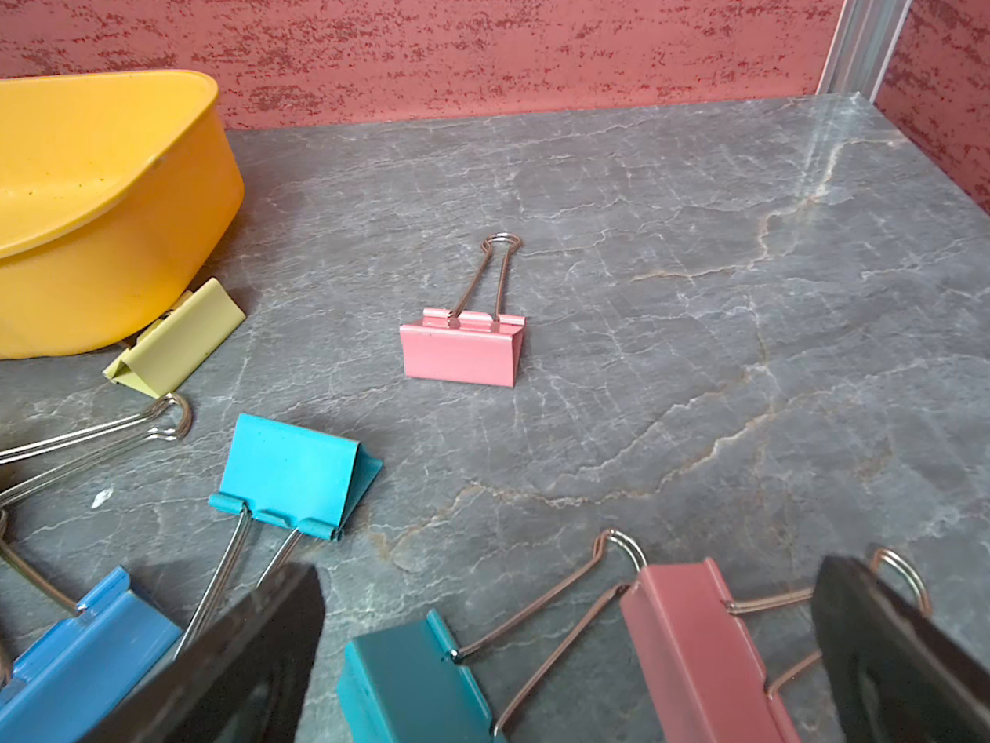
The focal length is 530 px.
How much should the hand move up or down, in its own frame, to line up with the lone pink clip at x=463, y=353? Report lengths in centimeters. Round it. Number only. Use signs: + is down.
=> 4
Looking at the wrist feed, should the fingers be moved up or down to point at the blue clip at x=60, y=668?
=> down
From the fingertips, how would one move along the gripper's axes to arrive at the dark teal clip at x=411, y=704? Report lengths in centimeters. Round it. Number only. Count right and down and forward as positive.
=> -4, 7, 2
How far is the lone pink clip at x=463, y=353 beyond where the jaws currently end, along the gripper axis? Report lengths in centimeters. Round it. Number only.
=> 13
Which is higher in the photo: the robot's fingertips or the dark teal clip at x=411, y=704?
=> The robot's fingertips
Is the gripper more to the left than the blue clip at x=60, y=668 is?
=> No
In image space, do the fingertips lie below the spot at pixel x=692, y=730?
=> No
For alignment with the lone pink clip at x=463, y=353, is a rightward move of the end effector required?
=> No
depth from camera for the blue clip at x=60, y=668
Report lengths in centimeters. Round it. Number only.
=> 15
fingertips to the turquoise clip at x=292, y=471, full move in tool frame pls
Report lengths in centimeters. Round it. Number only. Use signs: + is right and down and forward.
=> -10, 5, 8
